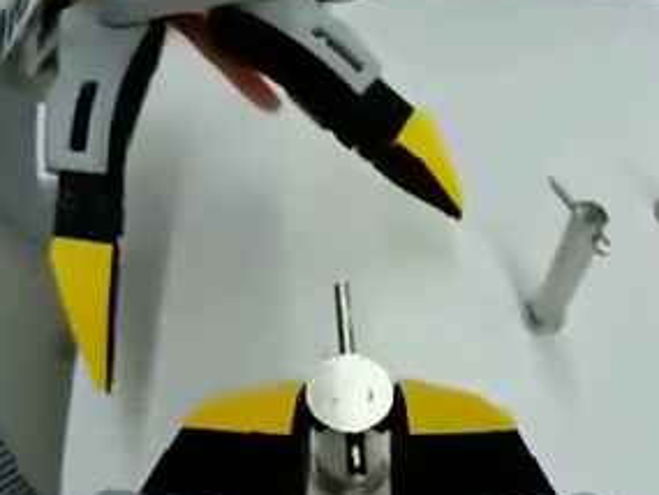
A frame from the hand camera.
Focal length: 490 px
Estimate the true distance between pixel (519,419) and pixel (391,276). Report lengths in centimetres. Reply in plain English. Between pixel (519,419) and pixel (391,276), the distance is 8.4 centimetres.
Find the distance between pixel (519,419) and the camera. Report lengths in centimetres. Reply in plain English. The camera is separated from pixel (519,419) by 16.7 centimetres.
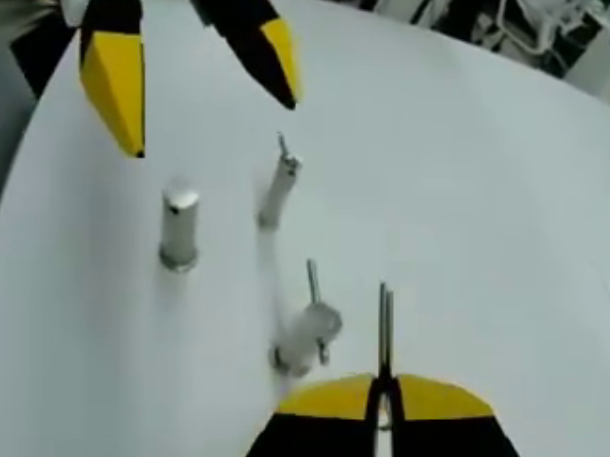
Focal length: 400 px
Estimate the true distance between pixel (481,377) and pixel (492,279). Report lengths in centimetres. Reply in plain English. Between pixel (481,377) and pixel (492,279), the distance is 9.4 centimetres.
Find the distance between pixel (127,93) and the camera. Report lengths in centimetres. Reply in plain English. The camera is separated from pixel (127,93) by 13.1 centimetres.
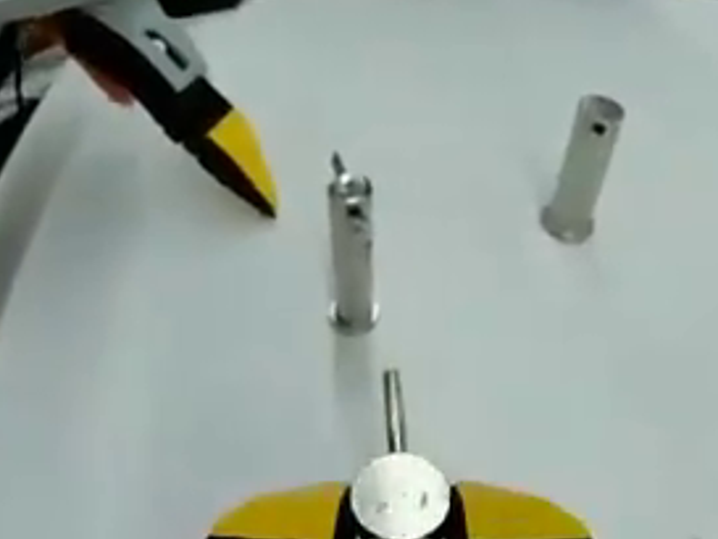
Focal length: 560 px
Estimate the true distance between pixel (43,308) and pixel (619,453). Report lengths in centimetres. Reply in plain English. Between pixel (43,308) and pixel (619,453), the distance is 23.5 centimetres.
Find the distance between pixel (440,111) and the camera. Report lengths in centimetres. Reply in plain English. The camera is separated from pixel (440,111) by 31.3 centimetres.
